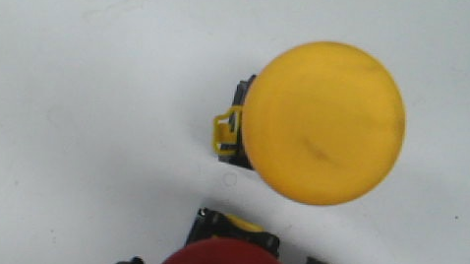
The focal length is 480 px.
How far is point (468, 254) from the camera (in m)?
0.195
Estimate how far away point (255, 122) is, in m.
0.110
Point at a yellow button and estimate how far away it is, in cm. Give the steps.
Position in the image: (323, 128)
Opposite edges: (242, 123), (404, 123)
Apparent size = 404 - 242 = 162 px
True size ≈ 3.7 cm
Depth = focal length · true size / apparent size = 480 · 3.7 / 162 = 11.0 cm
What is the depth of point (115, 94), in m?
0.180
